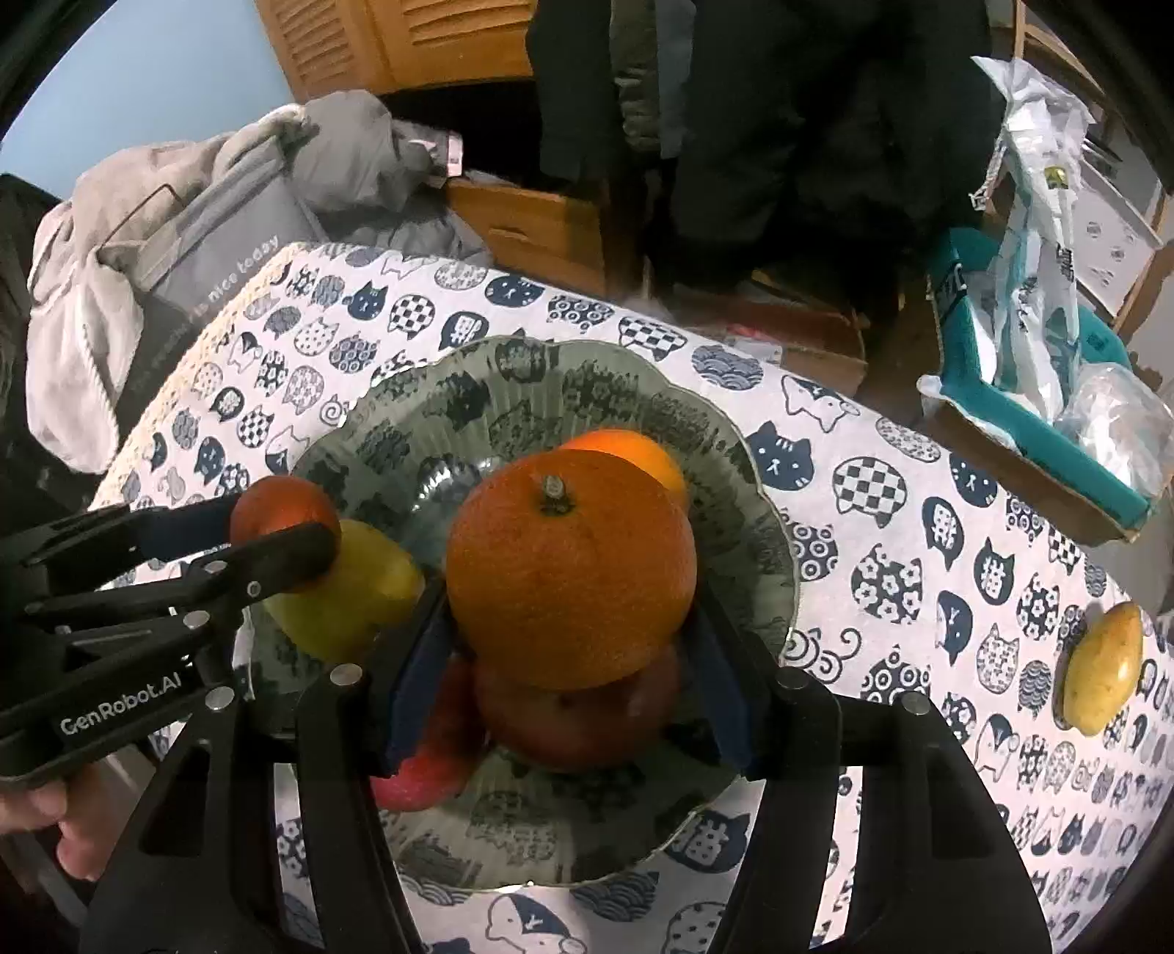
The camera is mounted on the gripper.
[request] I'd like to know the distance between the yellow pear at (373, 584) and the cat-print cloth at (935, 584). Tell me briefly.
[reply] Somewhere around 0.261 metres.
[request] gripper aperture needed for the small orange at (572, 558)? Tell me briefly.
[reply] Looks like 0.058 metres.
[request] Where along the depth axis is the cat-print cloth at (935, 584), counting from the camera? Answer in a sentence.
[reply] The depth is 0.162 metres.
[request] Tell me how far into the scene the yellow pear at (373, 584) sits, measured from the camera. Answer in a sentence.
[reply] That's 0.174 metres.
